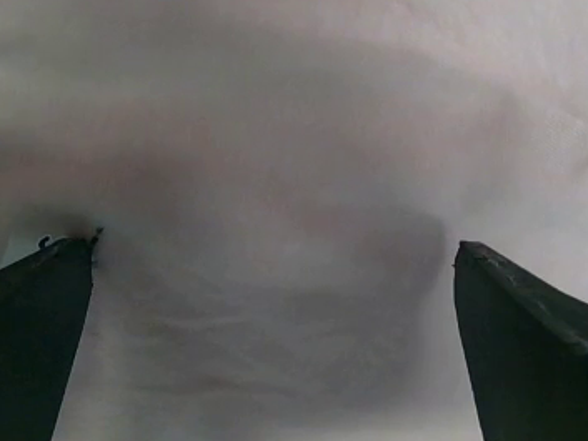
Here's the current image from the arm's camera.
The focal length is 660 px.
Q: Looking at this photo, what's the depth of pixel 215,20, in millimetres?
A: Estimated at 136 millimeters.
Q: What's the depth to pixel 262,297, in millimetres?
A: It's about 160 millimeters away.
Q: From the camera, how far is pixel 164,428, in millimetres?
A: About 171 millimeters from the camera.
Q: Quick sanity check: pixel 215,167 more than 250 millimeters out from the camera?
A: no
